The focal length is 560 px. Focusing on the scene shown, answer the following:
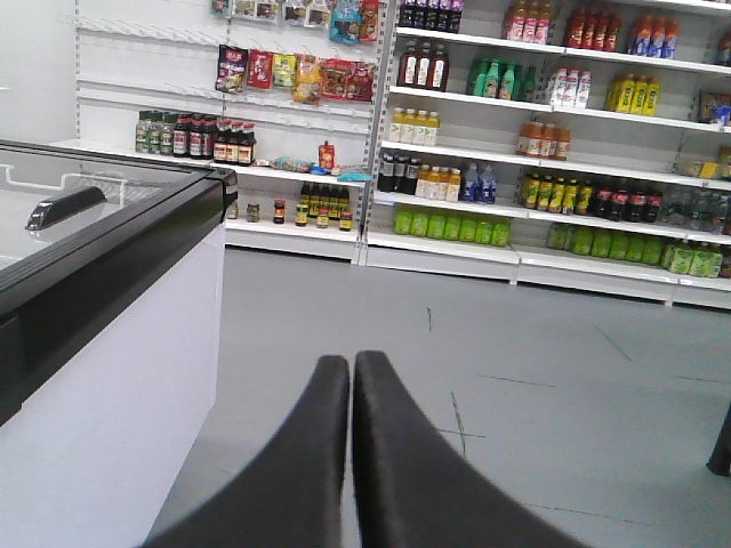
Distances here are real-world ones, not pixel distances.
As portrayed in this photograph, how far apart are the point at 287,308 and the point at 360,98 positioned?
57.19 inches

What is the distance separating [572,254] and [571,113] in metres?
0.833

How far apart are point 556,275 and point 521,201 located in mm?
489

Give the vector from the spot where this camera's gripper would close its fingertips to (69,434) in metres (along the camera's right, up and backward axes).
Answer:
(-0.282, -0.152, -0.447)

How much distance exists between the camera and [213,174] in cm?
103.5

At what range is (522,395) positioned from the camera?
2.045m

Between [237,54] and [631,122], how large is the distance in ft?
7.593

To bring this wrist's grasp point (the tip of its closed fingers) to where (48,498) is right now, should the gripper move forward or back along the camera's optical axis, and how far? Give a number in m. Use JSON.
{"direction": "forward", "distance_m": 0.420}

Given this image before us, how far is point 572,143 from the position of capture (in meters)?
3.369

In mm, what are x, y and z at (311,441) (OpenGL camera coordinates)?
(-6, -28, -82)

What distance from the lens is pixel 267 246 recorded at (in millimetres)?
3243

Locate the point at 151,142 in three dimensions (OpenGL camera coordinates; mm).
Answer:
(-1148, 621, -3238)

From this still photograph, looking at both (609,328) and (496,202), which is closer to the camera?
(609,328)

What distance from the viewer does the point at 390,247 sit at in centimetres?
322.1

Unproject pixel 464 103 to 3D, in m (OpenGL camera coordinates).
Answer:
(0.653, 0.866, -3.323)

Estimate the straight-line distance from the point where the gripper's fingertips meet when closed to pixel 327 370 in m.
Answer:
0.015

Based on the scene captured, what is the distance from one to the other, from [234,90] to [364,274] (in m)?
1.326

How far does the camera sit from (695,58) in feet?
10.388

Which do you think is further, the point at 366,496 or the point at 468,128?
the point at 468,128

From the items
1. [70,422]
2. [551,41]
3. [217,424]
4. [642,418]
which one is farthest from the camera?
[551,41]

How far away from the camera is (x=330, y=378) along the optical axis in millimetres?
103

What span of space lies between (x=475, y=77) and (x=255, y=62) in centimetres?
125.6

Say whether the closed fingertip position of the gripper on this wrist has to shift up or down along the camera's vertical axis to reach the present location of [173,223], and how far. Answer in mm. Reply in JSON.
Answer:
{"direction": "up", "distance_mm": 68}

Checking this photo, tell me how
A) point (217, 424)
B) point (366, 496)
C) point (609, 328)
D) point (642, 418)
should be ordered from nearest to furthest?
1. point (366, 496)
2. point (217, 424)
3. point (642, 418)
4. point (609, 328)

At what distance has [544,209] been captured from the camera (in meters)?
3.277

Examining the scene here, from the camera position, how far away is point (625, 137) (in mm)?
3346
